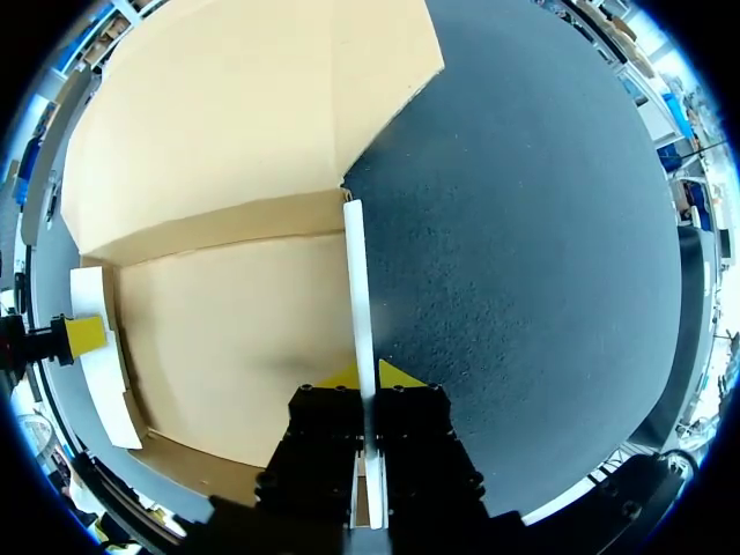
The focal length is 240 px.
How far is the spot at pixel (511, 313) away from the spot at pixel (394, 200) (inches)? Approx. 3.2 inches
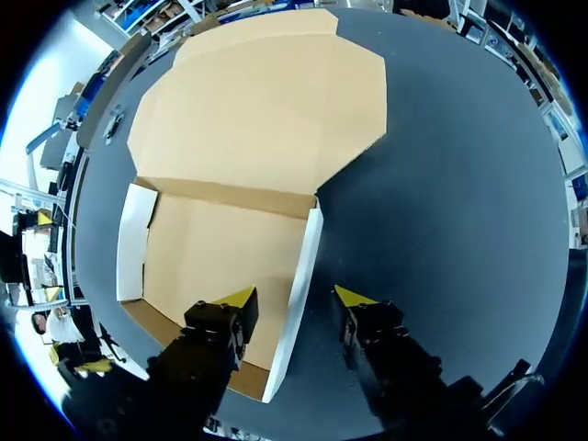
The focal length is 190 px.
How far is the spot at pixel (156, 186) away from the spot at pixel (327, 138) (inches)? Approx. 7.1 inches
